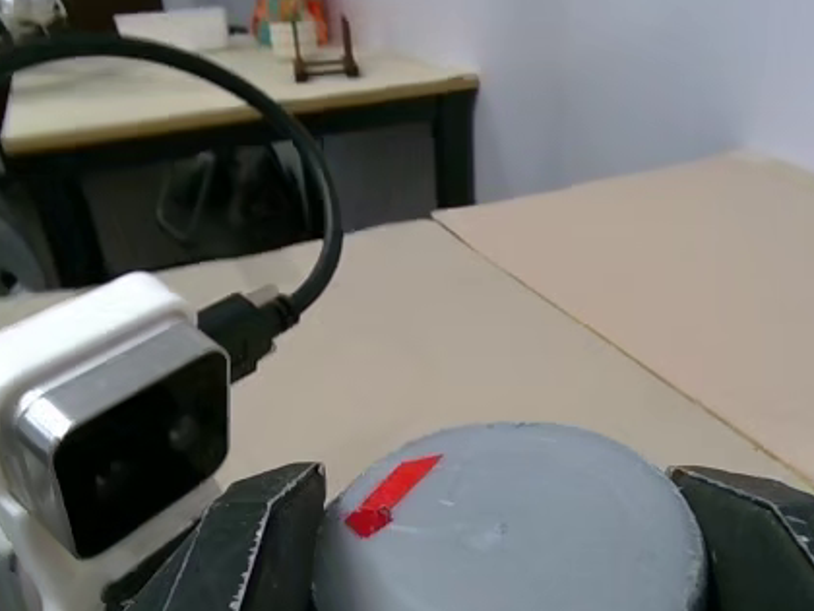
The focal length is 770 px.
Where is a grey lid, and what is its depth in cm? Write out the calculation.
Location: (506, 573)
Endpoints: (314, 590), (704, 590)
Apparent span = 704 − 314 = 390 px
True span ≈ 4.3 cm
Depth = focal length × true span / apparent span = 770 × 4.3 / 390 = 8.5 cm
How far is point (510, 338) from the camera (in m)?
0.508
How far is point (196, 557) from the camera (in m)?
0.072
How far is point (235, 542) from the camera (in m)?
0.074
